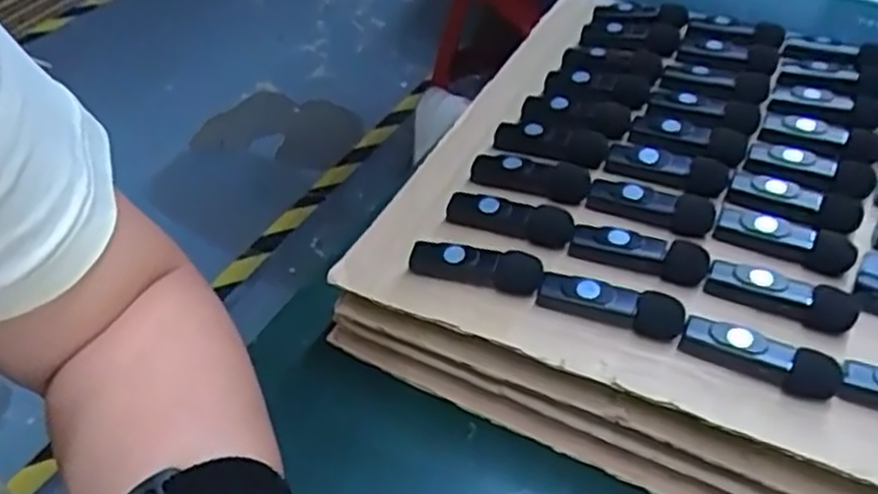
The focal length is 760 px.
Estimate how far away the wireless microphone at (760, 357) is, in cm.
32.3
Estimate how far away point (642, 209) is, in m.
0.382
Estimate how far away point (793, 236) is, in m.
0.366
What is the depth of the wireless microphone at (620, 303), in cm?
34.3
